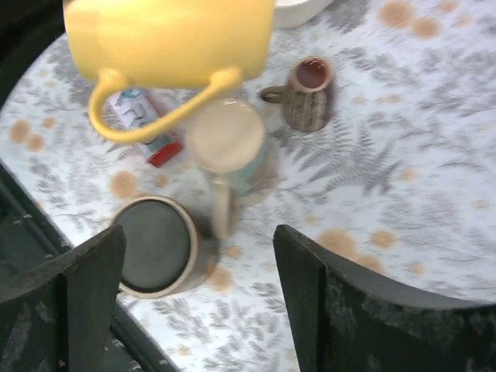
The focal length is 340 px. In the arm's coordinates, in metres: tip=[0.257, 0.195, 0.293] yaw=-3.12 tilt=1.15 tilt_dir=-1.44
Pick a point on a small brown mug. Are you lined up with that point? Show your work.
Small brown mug: at (311, 93)
Going straight down, the gripper lands at: (258, 262)
Gap right in the picture ≈ 0.073 m
Gap up in the picture ≈ 0.167 m
Picture right, in the arm's axes = (cos(yaw), sin(yaw)) = (cos(-3.12), sin(-3.12)) = (-1.000, -0.022)
Picture up, in the arm's axes = (-sin(yaw), cos(yaw)) = (0.022, -1.000)
Move = gap right · picture right + gap up · picture up = 0.073 · (-1.000, -0.022) + 0.167 · (0.022, -1.000) = (-0.069, -0.169) m
Target = tip + move = (0.257, 0.195) + (-0.069, -0.169) = (0.188, 0.026) m
Distance to move = √((-0.069)² + (-0.169)²) = 0.183 m
Lined up (within 0.02 m)? 0.183 ≥ 0.02, so no
